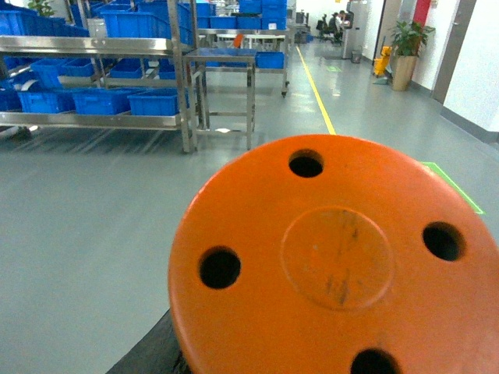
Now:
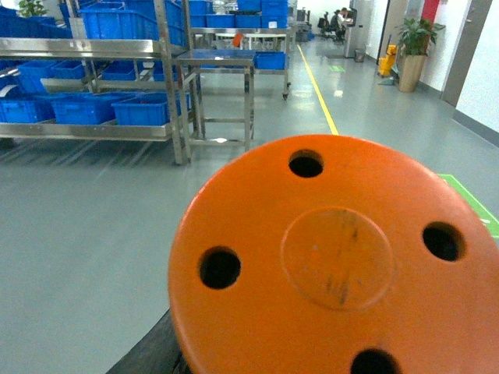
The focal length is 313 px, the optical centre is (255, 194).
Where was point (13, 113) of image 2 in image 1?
[37, 104]
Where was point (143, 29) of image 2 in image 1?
[157, 29]
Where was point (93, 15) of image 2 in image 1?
[113, 16]
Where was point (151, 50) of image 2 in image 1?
[164, 47]
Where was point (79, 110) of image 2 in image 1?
[98, 101]
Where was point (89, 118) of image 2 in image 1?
[106, 108]
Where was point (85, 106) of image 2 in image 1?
[103, 98]
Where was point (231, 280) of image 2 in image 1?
on the gripper
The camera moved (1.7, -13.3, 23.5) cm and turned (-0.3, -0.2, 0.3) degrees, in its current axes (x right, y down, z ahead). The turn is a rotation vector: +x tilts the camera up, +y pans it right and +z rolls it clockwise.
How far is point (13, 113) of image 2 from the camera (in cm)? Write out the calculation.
Same point in image 1: (37, 104)
Lens distortion: small
With the camera's turn undone = (37, 104) rotated by (0.3, 0.2, -0.3) degrees = (38, 104)
Disparity in x = 38 - 13 = 25 px
Pixels from centre = 38 - 255 = -217 px
Depth = (focal length × move right - pixels from centre × move ahead) / disparity = (313 × 1.7 - (-217) × 23.5) / 25 = (532.1 - (-5099.5)) / 25 = 5631.6 / 25 = 225.3 cm
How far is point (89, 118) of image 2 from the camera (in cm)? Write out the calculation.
Same point in image 1: (106, 108)
Lens distortion: small
With the camera's turn undone = (106, 108) rotated by (0.3, 0.2, -0.3) degrees = (107, 107)
Disparity in x = 107 - 89 = 18 px
Pixels from centre = 107 - 255 = -148 px
Depth = (focal length × move right - pixels from centre × move ahead) / disparity = (313 × 1.7 - (-148) × 23.5) / 18 = (532.1 - (-3478)) / 18 = 4010.1 / 18 = 222.8 cm
